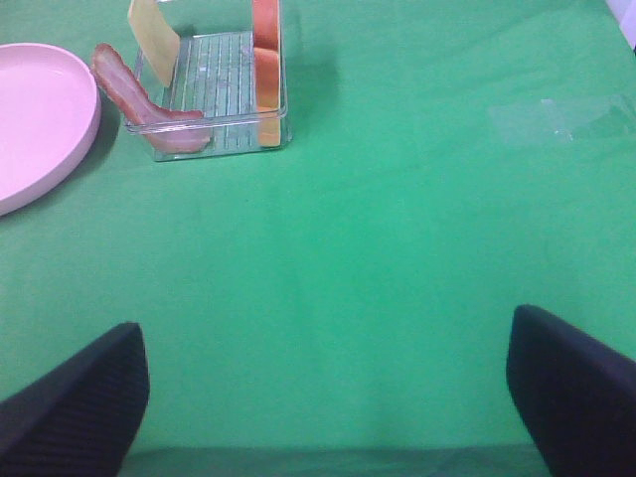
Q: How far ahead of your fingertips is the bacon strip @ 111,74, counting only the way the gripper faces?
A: 30.2 centimetres
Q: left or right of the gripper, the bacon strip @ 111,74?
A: Left
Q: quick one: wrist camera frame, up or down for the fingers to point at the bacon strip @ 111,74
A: Up
